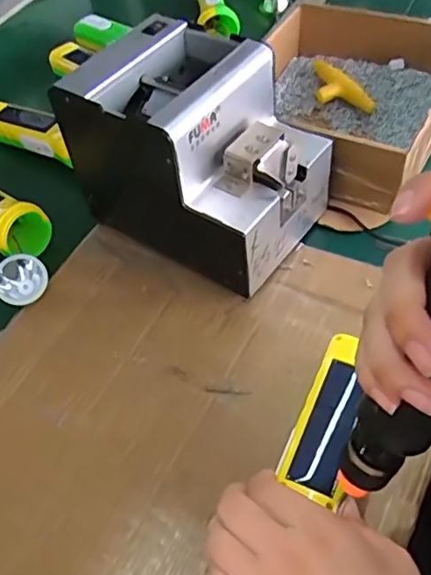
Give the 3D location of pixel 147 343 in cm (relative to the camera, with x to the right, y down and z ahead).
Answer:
(-5.3, 4.4, 45.2)

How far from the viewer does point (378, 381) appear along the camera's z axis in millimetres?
238

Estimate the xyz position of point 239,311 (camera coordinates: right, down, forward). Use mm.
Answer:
(19, 20, 470)

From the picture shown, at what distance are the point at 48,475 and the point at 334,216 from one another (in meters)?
0.32

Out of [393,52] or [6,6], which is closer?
[393,52]

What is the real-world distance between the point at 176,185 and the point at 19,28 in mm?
717

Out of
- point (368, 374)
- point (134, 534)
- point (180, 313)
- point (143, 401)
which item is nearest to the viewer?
point (368, 374)

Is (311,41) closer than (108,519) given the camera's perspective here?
No

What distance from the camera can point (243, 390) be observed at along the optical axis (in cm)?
42.4

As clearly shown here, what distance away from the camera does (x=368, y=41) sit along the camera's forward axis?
62.7 cm

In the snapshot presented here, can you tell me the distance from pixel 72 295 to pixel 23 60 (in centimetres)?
66.2

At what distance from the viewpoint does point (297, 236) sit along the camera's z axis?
1.650 feet

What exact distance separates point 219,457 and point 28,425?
0.14 m

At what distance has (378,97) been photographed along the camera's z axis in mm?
593

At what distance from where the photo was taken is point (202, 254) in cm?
46.5

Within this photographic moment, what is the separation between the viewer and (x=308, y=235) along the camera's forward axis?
1.683 ft

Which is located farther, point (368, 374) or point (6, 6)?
point (6, 6)

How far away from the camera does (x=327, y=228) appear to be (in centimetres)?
51.3

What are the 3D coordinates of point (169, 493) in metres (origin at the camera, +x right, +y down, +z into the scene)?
(-0.030, 0.136, 0.379)

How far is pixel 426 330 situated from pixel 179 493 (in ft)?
0.74

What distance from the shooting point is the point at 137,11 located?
3.687 ft

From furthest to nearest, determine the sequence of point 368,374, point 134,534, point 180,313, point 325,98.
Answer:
point 325,98 → point 180,313 → point 134,534 → point 368,374

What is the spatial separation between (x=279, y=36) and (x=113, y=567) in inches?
22.27
